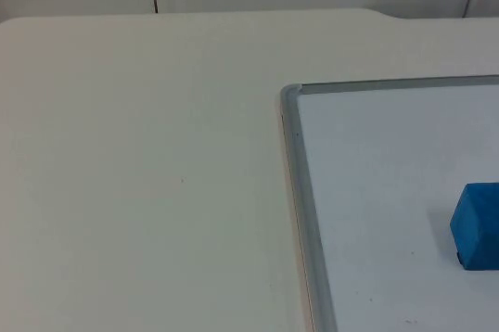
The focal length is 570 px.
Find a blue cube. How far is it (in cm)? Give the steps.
Position in the image: (475, 226)
Edge pixels: (474, 183), (474, 270)
Size in pixels = 270 - 183 = 87 px
Real size: about 6.7 cm
Depth = focal length * real size / size in pixels = 570 * 6.7 / 87 = 43.9 cm
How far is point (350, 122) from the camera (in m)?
0.574
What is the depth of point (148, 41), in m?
0.683
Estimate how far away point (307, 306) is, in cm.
43.7
